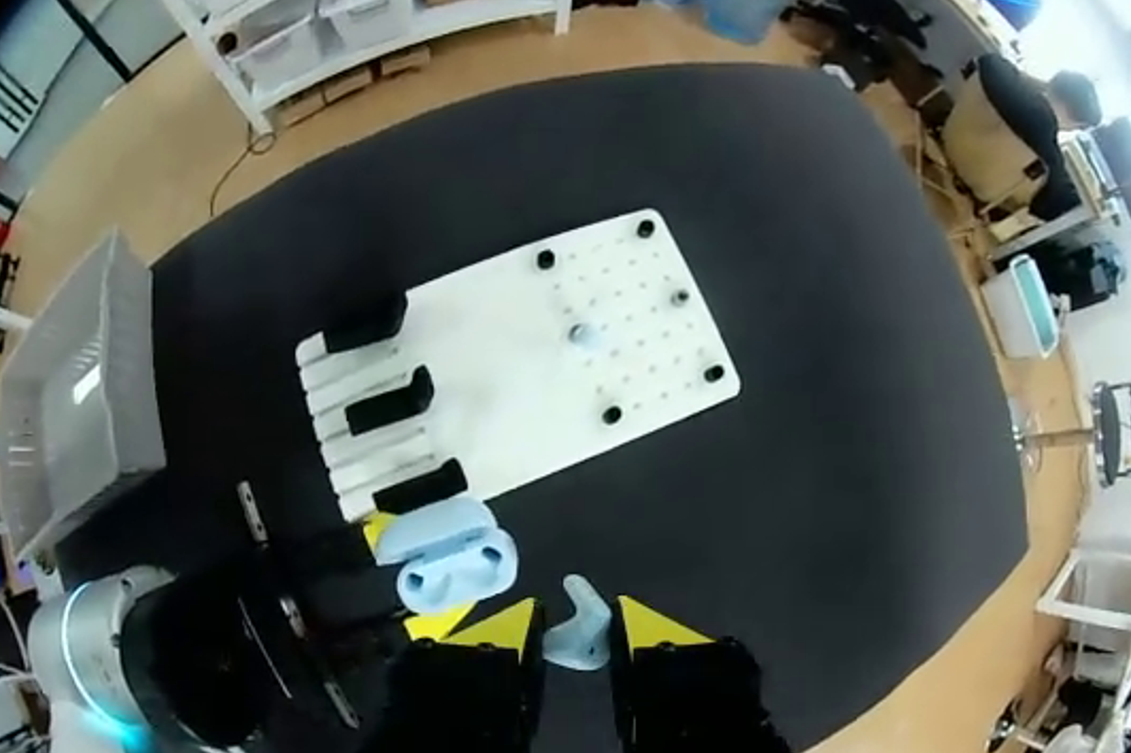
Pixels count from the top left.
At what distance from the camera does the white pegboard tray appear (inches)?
approx. 11.8 inches
